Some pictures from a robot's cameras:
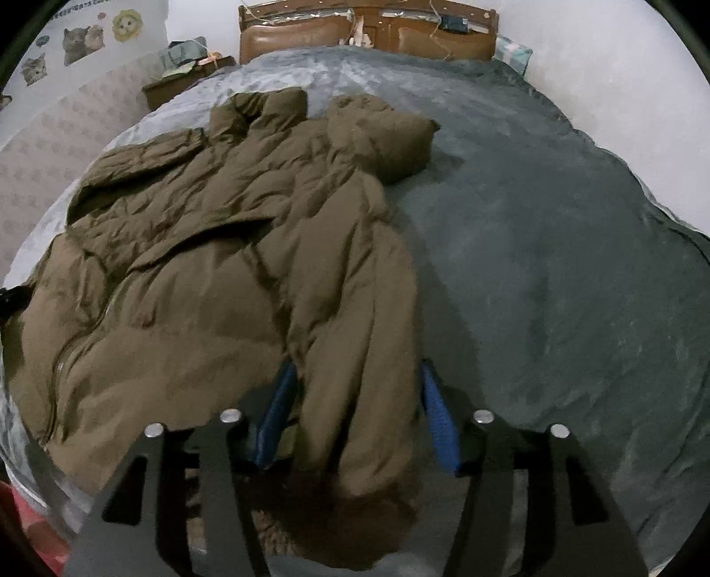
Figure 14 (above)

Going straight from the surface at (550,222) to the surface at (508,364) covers 25.1 cm.
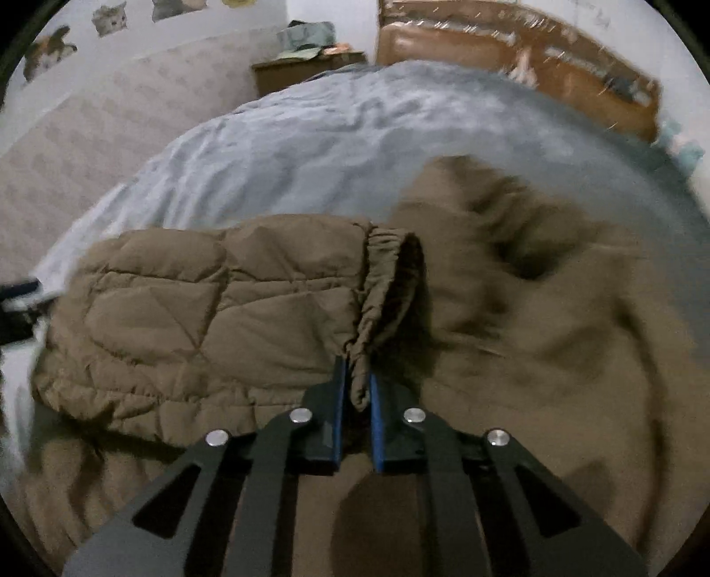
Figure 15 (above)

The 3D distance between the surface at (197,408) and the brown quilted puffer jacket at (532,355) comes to 17.8 cm.
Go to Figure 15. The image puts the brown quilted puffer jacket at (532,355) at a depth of 13.1 cm.
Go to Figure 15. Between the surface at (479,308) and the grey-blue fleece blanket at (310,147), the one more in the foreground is the surface at (479,308).
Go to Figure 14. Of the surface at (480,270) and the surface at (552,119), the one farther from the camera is the surface at (552,119).
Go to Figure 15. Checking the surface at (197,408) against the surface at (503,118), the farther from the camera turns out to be the surface at (503,118).
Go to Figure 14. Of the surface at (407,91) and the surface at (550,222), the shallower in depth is the surface at (550,222).
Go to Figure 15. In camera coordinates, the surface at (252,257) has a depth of 14.5 cm.
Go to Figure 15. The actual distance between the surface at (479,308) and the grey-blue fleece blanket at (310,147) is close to 36.4 cm.
